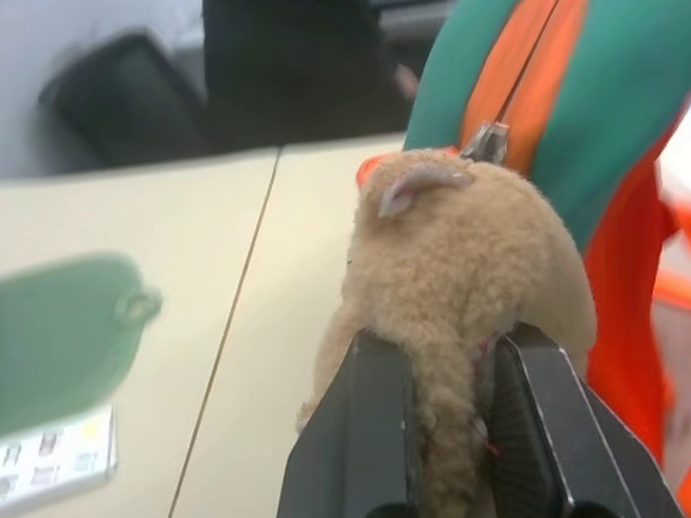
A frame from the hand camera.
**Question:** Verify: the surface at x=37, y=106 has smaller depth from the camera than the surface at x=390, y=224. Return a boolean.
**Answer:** False

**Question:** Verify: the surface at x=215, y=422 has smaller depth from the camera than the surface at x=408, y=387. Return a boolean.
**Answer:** False

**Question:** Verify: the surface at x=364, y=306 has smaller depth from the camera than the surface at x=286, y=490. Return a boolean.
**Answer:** False

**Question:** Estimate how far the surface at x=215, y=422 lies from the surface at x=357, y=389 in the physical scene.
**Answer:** 36.5 cm

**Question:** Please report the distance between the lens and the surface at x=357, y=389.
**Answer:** 6.7 cm

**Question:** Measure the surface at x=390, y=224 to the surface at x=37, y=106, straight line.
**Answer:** 96.7 cm

